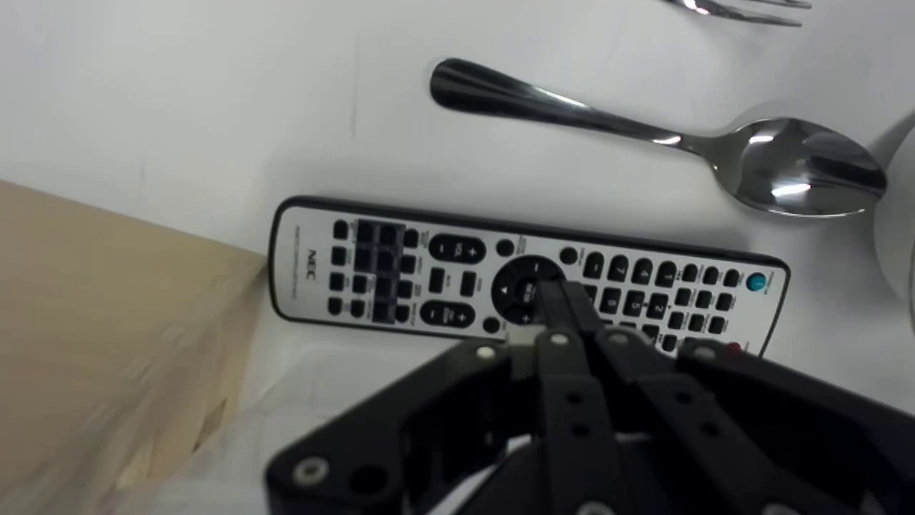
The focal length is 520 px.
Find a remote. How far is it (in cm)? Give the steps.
Pixel: (379, 267)
Endpoints: (269, 255), (779, 309)
Apparent span = √((779 − 269)² + (309 − 255)²) = 513 px
Real span ≈ 19.7 cm
Depth = focal length × real span ÷ apparent span = 520 × 19.7 ÷ 513 = 20.0 cm
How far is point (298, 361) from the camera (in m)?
0.23
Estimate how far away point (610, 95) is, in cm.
19.6
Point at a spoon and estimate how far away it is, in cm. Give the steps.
Pixel: (792, 169)
Endpoints: (436, 102), (886, 184)
Apparent span = √((886 − 436)² + (184 − 102)²) = 457 px
Real span ≈ 17.1 cm
Depth = focal length × real span ÷ apparent span = 520 × 17.1 ÷ 457 = 19.5 cm
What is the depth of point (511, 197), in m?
0.21
